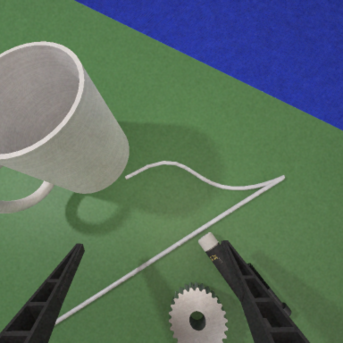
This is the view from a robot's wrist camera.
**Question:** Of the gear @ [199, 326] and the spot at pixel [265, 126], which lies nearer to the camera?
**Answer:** gear @ [199, 326]

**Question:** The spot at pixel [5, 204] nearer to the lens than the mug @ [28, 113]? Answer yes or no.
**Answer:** yes

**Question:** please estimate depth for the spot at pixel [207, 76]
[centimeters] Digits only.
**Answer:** 22.0

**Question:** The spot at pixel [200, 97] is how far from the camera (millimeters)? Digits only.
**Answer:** 212

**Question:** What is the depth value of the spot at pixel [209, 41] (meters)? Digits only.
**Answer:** 1.285

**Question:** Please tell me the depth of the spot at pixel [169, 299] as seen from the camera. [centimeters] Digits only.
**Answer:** 15.4

